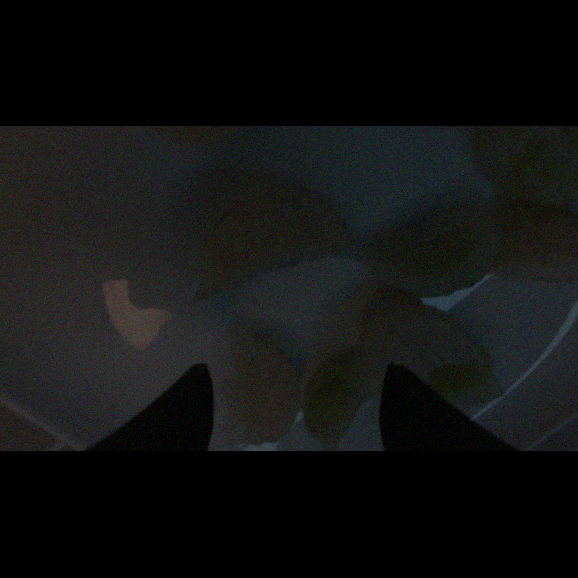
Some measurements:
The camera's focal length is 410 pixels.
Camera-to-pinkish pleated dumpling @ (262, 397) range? 14.0 cm
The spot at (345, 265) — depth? 12.8 cm
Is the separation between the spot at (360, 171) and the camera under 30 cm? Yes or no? yes
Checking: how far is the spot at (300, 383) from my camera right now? 14.0 cm
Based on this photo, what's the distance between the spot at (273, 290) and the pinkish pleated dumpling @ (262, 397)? 3.9 cm
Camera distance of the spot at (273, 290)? 12.7 cm
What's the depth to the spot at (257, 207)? 10.9 cm
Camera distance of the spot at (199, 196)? 11.2 cm
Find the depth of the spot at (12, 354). 11.5 cm
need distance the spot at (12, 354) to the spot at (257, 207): 8.0 cm
